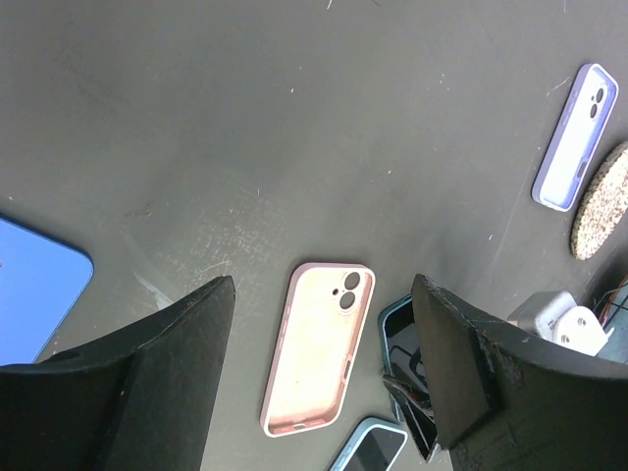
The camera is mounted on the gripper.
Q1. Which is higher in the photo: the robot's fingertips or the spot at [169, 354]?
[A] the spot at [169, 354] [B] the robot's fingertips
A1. B

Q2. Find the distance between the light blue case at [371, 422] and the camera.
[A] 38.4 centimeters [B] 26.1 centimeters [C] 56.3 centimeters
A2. A

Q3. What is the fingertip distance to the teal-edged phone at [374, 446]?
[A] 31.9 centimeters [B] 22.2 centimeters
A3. A

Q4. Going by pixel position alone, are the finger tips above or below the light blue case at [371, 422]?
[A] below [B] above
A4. B

